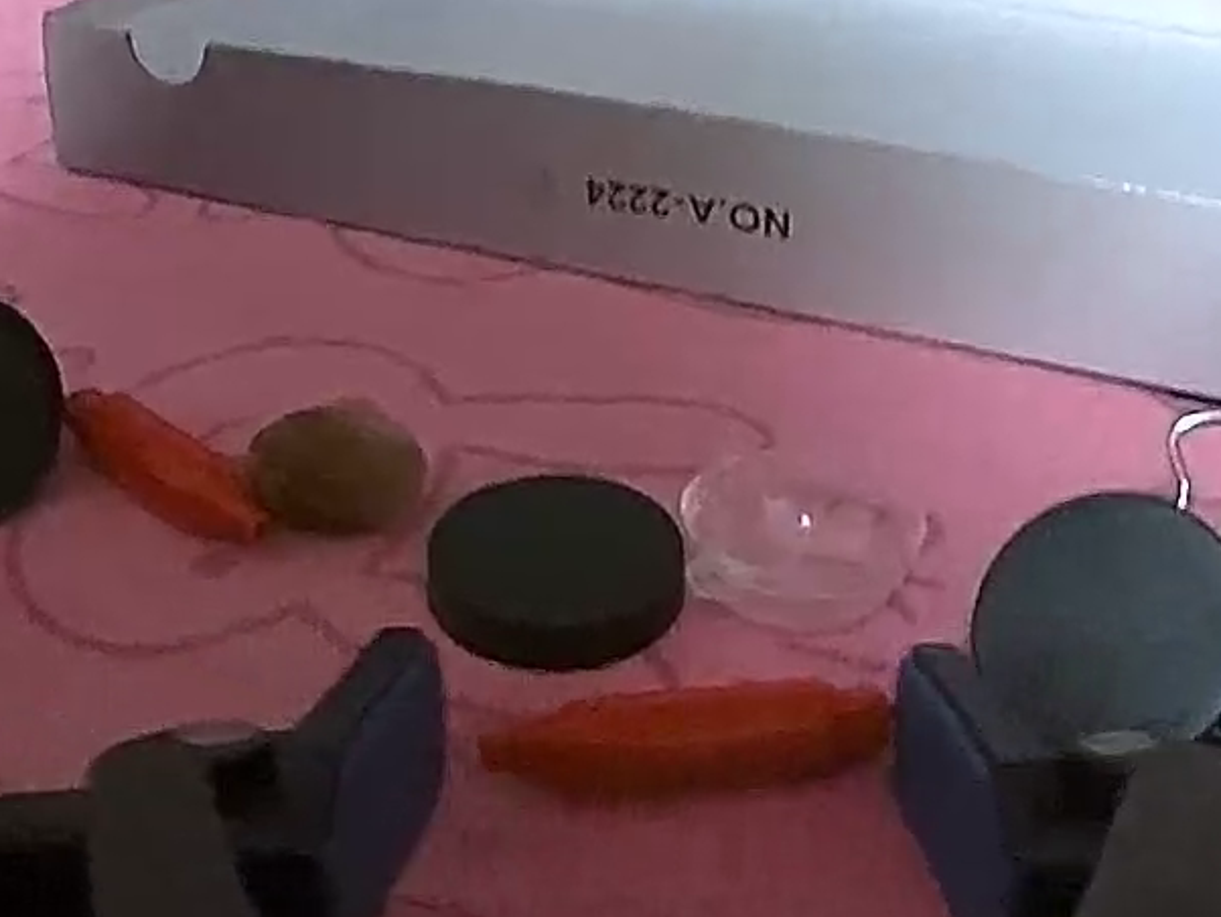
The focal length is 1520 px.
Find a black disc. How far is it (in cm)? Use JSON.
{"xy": [542, 573], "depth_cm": 19.2}
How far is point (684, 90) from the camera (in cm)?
37.4
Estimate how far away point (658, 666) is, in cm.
18.6
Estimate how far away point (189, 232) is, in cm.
29.4
